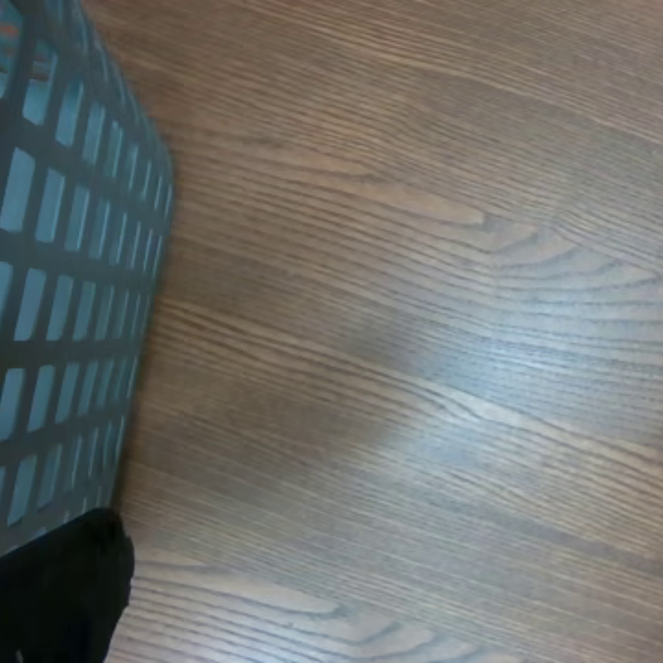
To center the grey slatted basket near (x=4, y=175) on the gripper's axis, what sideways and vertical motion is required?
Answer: Left by 0.121 meters / up by 0.037 meters.
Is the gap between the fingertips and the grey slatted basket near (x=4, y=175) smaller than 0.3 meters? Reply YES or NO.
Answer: YES.
